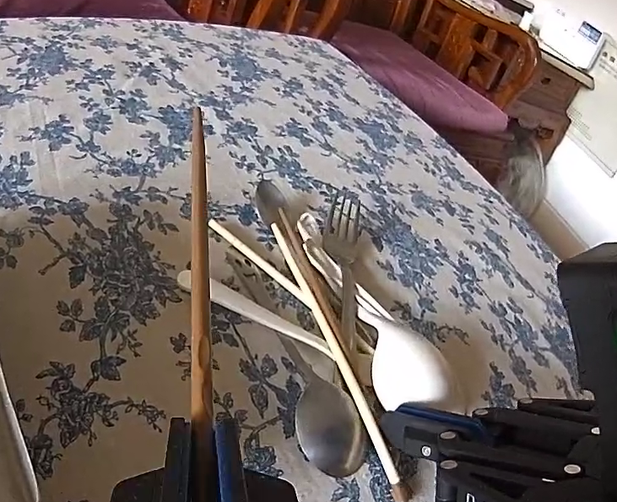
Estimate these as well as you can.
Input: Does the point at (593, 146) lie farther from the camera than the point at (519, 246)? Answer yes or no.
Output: yes
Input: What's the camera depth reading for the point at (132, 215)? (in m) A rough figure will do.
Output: ~0.33 m
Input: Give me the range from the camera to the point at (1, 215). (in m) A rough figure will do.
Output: ~0.28 m
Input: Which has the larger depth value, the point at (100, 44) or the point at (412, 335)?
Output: the point at (100, 44)
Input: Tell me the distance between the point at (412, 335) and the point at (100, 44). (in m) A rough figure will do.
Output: ~0.46 m
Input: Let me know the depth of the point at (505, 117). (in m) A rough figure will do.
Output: ~1.23 m
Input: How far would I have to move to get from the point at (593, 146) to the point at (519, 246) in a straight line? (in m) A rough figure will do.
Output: ~1.47 m
